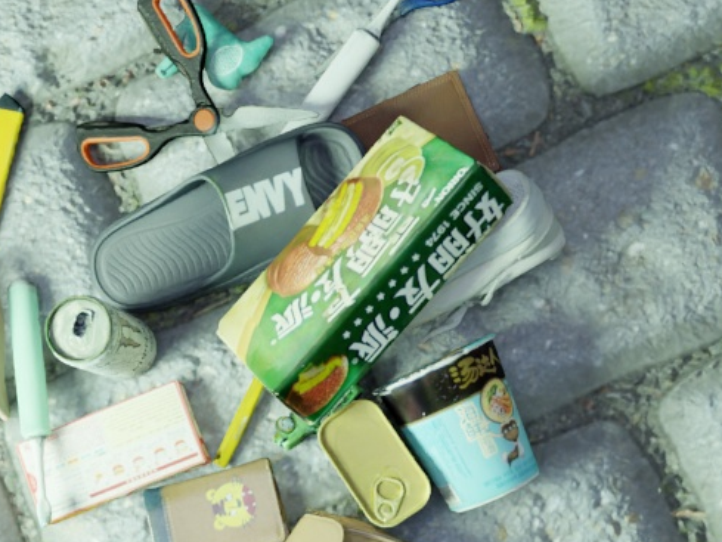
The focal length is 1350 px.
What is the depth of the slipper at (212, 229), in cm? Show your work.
Edge pixels: (98, 288), (363, 150)
True size across the line of sight: about 25.1 cm
Apparent size = sqrt((363 - 98)^2 + (288 - 150)^2) = 299 px
Distance = focal length * true size / apparent size = 1350 * 25.1 / 299 = 113.3 cm
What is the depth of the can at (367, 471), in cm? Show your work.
Edge pixels: (338, 411), (410, 518)
True size across the line of sight: about 10.6 cm
Apparent size = sqrt((410 - 338)^2 + (518 - 411)^2) = 129 px
Distance = focal length * true size / apparent size = 1350 * 10.6 / 129 = 110.9 cm
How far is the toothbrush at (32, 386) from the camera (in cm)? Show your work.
Edge pixels: (23, 278), (42, 525)
True size across the line of sight: about 21.5 cm
Apparent size = sqrt((42 - 23)^2 + (525 - 278)^2) = 248 px
Distance = focal length * true size / apparent size = 1350 * 21.5 / 248 = 117.0 cm
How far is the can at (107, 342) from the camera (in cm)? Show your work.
Edge pixels: (46, 316), (155, 362)
True size across the line of sight: about 9.8 cm
Apparent size = sqrt((155 - 46)^2 + (362 - 316)^2) = 118 px
Distance = focal length * true size / apparent size = 1350 * 9.8 / 118 = 112.1 cm
